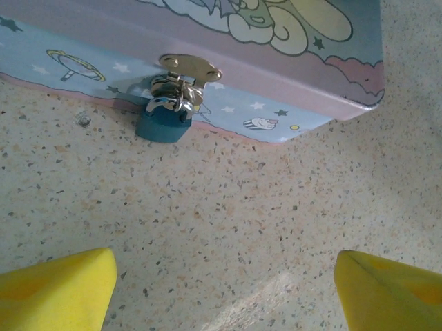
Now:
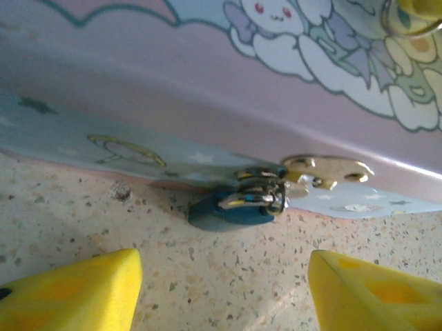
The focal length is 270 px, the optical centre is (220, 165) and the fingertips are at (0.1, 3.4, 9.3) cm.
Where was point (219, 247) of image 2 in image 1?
[155, 171]
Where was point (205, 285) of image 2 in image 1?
[139, 195]
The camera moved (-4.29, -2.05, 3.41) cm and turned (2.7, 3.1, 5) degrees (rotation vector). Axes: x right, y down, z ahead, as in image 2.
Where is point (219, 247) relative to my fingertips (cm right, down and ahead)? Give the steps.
Same point in image 1: (155, 171)
Lens distortion: small
Without the rotation = (155, 171) rotated by (-2.7, -3.1, -5) degrees = (140, 190)
Disparity in x = 140 - 219 = -79 px
Pixels from centre = 140 - 220 = -80 px
Depth = (focal length · move right - pixels from centre · move ahead) / disparity = (270 · (-4.29) - (-80) · 3.41) / (-79) = (-1158.3 - (-272.8)) / (-79) = -885.5 / (-79) = 11.2 cm
Right of the camera = (x - centre x) · depth / focal length = (219 - 220) · 11.2 / 270 = 0.0 cm
Down from the camera = (y - centre y) · depth / focal length = (247 - 165) · 11.2 / 270 = 3.4 cm
From the fingertips = (right, down, depth) - fingertips = (0.0, 3.4, 11.2) - (0.1, 3.4, 9.3) = (-0.1, 0.0, 1.9) cm
Is that point where the fingertips would close? no
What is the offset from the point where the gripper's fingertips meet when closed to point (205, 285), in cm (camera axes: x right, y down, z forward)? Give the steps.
Same point in image 1: (139, 195)
Lens distortion: small
Without the rotation = (139, 195) rotated by (-2.7, -3.1, -5) degrees = (126, 216)
Disparity in x = 126 - 205 = -79 px
Pixels from centre = 126 - 220 = -94 px
Depth = (focal length · move right - pixels from centre · move ahead) / disparity = (270 · (-4.29) - (-94) · 3.41) / (-79) = (-1158.3 - (-320.54)) / (-79) = -837.76 / (-79) = 10.6 cm
Right of the camera = (x - centre x) · depth / focal length = (205 - 220) · 10.6 / 270 = -0.6 cm
Down from the camera = (y - centre y) · depth / focal length = (285 - 165) · 10.6 / 270 = 4.7 cm
From the fingertips = (right, down, depth) - fingertips = (-0.6, 4.7, 10.6) - (0.1, 3.4, 9.3) = (-0.7, 1.3, 1.3) cm
Is that point where the fingertips would close? maybe
